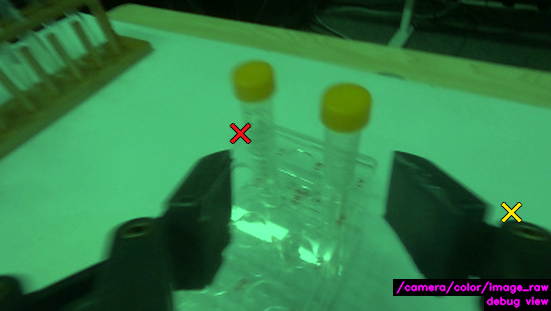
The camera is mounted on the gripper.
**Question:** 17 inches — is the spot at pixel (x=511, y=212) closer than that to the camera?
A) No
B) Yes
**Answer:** B) Yes

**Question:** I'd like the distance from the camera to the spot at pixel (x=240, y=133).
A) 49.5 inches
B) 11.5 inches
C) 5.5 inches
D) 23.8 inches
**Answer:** B) 11.5 inches

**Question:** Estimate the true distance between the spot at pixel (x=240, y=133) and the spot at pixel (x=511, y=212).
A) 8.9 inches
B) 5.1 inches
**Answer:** A) 8.9 inches

